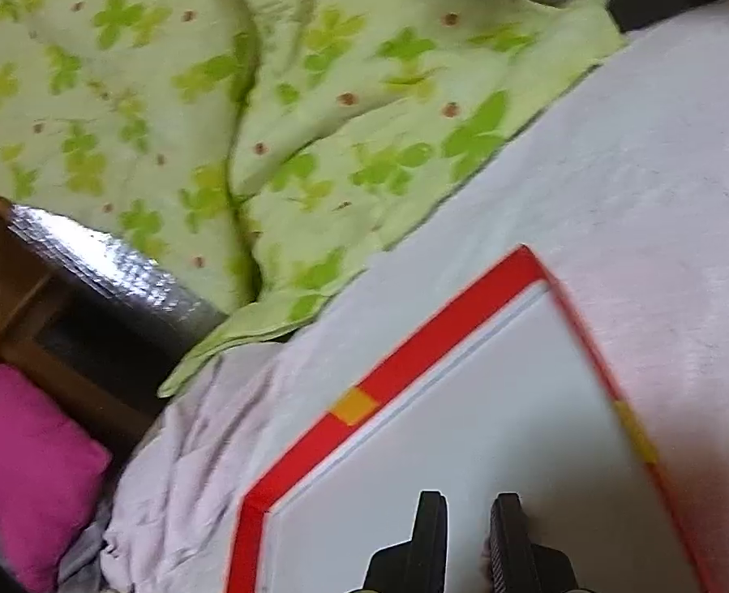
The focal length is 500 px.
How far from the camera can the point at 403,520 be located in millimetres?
217

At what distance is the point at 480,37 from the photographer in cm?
57.9

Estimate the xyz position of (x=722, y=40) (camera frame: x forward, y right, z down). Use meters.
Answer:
(0.259, 0.242, -0.203)

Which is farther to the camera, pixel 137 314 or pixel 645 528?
pixel 137 314

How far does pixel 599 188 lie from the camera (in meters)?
0.269

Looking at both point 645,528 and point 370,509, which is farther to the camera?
point 370,509

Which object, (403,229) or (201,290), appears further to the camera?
(201,290)

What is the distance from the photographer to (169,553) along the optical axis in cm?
54.3

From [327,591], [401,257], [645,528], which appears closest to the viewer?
[645,528]

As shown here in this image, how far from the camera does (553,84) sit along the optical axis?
41.2 cm

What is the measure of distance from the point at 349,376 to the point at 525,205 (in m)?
0.185

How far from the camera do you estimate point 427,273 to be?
38.9 centimetres

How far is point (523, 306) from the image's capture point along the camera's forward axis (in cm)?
24.1

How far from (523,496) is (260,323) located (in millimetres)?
510

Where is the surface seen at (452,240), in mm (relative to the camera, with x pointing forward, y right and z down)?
(393, 69, -45)

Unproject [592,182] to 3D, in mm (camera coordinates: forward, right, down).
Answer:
(281, 137, -74)

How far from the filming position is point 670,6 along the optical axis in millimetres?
630

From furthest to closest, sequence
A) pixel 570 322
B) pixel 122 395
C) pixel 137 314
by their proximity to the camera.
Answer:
pixel 137 314, pixel 122 395, pixel 570 322

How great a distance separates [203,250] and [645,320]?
733mm

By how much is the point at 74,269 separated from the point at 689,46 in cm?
111.9

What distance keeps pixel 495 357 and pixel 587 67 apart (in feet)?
1.070

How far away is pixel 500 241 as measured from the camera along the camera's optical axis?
1.070 ft

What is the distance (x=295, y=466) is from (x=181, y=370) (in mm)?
480
